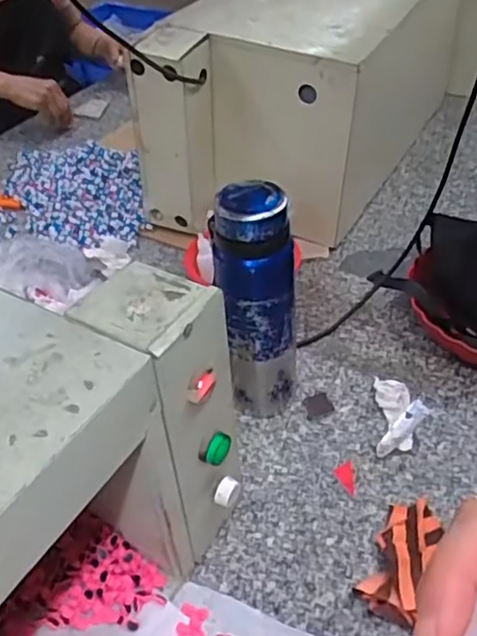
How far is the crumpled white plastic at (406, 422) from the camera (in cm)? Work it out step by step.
Edges: (384, 379), (384, 457)
Physical size ≈ 8.8 cm
Size in pixels = 457 - 379 = 78 px
Focal length ≈ 660 px
Depth = focal length × physical size / size in pixels = 660 × 8.8 / 78 = 74.5 cm
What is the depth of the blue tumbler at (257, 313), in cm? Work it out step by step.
Edges: (243, 182), (269, 418)
Physical size ≈ 24.9 cm
Size in pixels = √((269 - 243)² + (418 - 182)²) = 237 px
Depth = focal length × physical size / size in pixels = 660 × 24.9 / 237 = 69.3 cm
